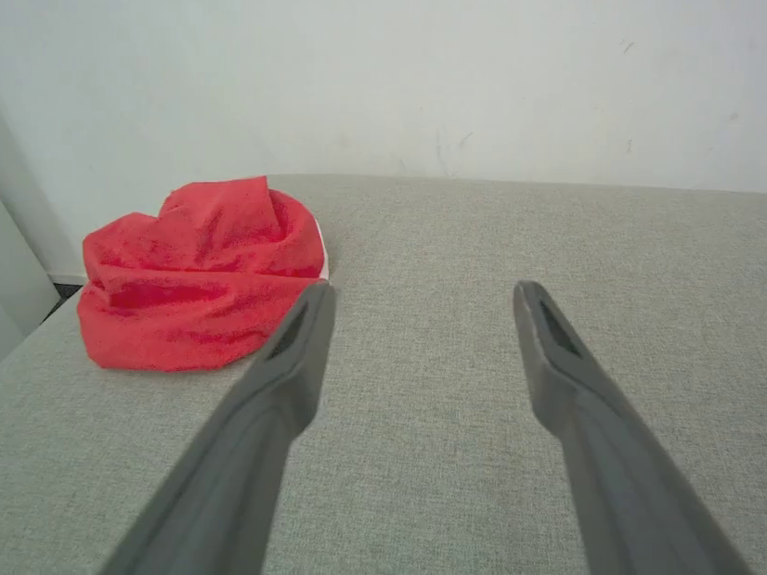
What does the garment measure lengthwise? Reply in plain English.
Best guess, 174 mm.
